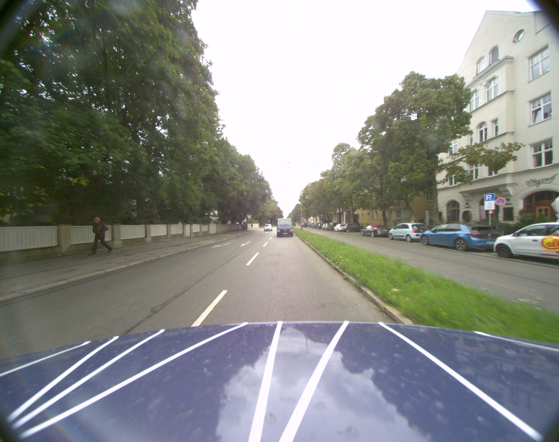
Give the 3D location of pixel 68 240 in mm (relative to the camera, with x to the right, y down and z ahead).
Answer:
(-10196, 855, 9451)

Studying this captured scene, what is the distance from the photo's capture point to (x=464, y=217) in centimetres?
2109

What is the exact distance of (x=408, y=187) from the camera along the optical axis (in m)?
18.6

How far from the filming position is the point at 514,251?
8.30 metres

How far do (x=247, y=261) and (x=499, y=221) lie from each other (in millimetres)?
23232

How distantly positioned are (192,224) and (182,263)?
15.5 meters

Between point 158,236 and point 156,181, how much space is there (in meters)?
8.26

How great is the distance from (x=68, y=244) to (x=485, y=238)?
20.8 metres

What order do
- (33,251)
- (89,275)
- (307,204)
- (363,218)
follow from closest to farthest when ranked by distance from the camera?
1. (89,275)
2. (33,251)
3. (363,218)
4. (307,204)

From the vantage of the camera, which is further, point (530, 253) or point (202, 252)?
point (202, 252)

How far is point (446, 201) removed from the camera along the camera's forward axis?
2366cm

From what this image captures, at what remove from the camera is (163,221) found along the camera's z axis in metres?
17.4

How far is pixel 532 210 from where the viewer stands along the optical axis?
1565 cm

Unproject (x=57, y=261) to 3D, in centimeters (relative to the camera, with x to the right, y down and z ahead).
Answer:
(-1006, 170, 886)

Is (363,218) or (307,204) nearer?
(363,218)

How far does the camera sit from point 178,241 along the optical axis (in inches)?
705

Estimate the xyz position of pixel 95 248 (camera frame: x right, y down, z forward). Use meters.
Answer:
(-9.23, 1.26, 9.79)

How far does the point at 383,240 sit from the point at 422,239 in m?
4.71

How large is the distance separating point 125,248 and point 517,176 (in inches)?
1209

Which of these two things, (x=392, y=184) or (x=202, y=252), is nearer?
(x=202, y=252)

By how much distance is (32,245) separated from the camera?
8.25 metres

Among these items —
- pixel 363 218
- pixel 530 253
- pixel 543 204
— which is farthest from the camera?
pixel 363 218

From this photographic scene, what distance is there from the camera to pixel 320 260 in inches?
334
